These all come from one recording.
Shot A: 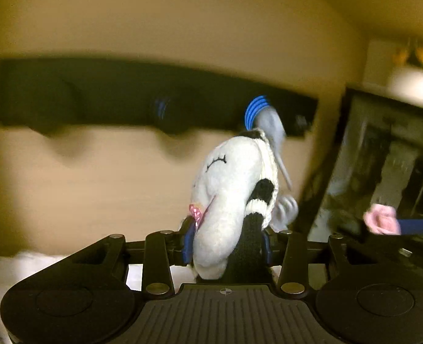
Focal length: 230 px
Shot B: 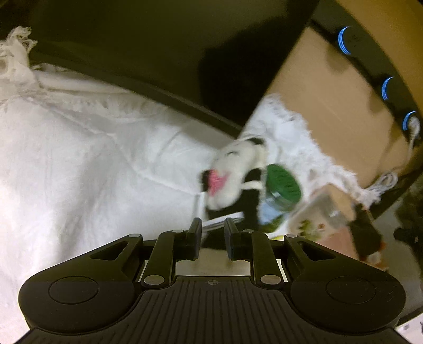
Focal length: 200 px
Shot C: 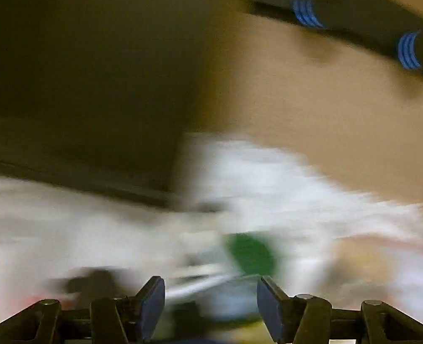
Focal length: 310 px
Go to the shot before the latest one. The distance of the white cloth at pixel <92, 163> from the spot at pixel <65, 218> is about 6.6 centimeters.
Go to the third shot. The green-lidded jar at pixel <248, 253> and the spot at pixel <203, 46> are 18.6 centimeters apart.
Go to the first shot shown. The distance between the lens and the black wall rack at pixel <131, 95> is 23.8 centimeters.
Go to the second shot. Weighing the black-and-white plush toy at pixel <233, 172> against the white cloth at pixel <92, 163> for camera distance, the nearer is the white cloth.
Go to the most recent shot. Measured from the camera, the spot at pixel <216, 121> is 40.6 centimeters away.
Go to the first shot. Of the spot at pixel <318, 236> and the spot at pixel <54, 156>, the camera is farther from the spot at pixel <318, 236>.
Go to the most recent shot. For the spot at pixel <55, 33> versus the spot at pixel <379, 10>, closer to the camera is the spot at pixel <55, 33>.
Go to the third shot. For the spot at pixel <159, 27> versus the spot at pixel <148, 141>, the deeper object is the spot at pixel <148, 141>.
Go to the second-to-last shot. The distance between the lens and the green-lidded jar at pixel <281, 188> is 23.4 centimeters.
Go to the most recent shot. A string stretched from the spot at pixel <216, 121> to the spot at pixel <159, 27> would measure 17.8 centimeters.
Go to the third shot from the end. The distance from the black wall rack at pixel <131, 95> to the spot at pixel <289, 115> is 24.7 centimeters.
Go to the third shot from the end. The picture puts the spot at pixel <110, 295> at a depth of 5.6 centimeters.
